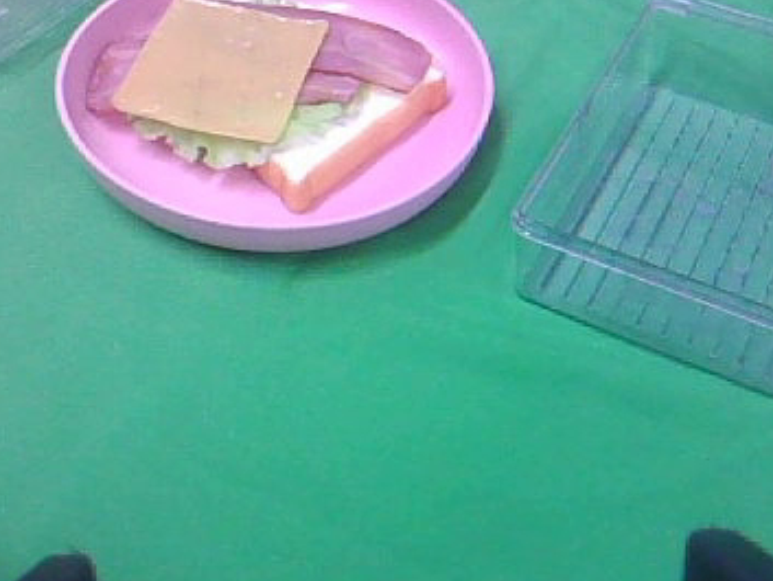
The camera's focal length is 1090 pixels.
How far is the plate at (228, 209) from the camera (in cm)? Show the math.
Actual size ~ 19.7 cm
Opposite edges: (58, 101), (491, 101)
Size in the image = 491 - 58 = 433 px
Depth = focal length * actual size / size in the image = 1090 * 19.7 / 433 = 49.6 cm
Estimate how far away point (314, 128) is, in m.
0.49
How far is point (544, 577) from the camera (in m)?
0.38
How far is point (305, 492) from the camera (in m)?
0.40
